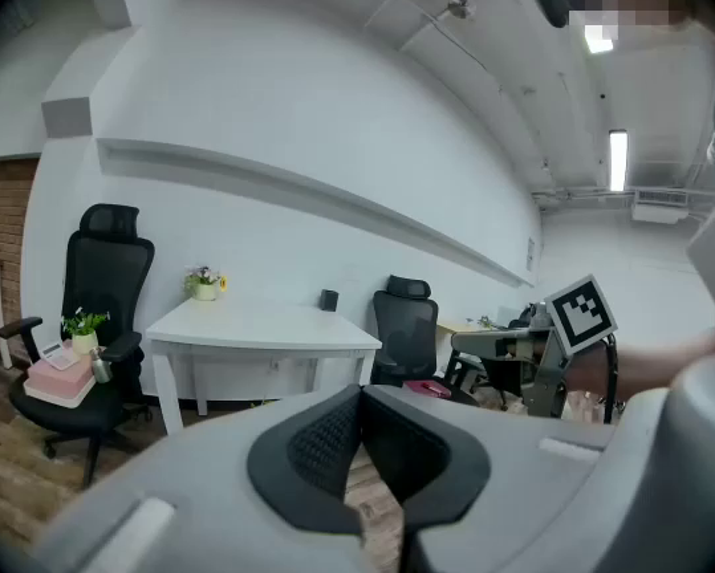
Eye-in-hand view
Depth to the point at (365, 150), please. Use m.
Answer:
1.12 metres
Can you tell me whether the point at (248, 272) or the point at (495, 308) is closer to the camera?
Answer:
the point at (248, 272)
Depth-wise, the point at (413, 182) or the point at (514, 296): which comes first?
Answer:
the point at (413, 182)
For the log: distance between the point at (365, 150) and the point at (495, 308) (m)?
Answer:
2.69 metres
